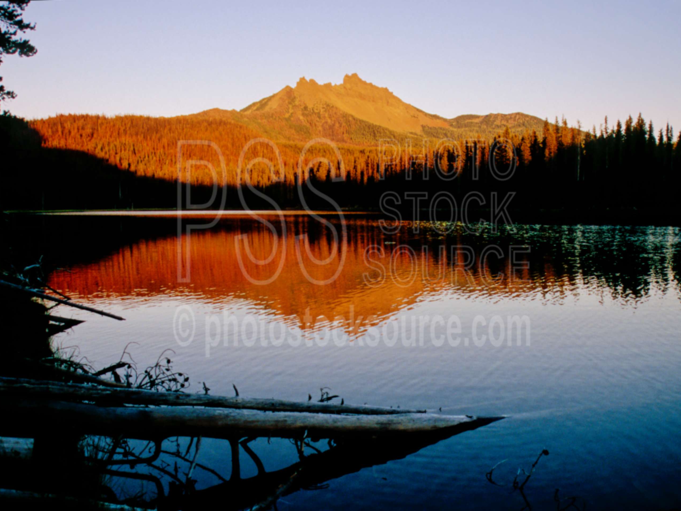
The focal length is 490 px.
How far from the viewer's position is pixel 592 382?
469 inches

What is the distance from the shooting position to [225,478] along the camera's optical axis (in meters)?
7.57

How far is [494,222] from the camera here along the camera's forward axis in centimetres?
7827

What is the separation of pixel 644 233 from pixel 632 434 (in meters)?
53.8

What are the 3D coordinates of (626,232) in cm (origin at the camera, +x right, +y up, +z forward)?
(3279, 260, 5566)

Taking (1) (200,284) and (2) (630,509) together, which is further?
(1) (200,284)

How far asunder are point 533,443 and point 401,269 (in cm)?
2402

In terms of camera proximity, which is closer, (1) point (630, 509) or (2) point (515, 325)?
(1) point (630, 509)

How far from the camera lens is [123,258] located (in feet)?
124

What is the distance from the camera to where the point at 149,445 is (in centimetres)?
841

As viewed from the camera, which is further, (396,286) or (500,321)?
(396,286)

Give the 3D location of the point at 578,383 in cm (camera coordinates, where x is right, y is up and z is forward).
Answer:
(583, -312, 1192)

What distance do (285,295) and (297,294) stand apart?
0.57 meters

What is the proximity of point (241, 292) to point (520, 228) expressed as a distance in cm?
4999

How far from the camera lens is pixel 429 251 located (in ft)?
138

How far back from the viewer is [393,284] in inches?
1057

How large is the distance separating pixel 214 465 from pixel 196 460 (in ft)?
1.45

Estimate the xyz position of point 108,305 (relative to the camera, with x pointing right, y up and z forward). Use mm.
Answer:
(-10084, -2171, 21600)

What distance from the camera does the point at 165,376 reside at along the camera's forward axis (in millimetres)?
12073

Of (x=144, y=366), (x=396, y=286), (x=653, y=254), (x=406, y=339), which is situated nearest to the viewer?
(x=144, y=366)

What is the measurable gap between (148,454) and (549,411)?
7.81m

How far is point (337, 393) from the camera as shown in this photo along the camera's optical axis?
11.6m

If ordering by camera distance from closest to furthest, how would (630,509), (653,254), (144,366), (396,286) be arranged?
1. (630,509)
2. (144,366)
3. (396,286)
4. (653,254)
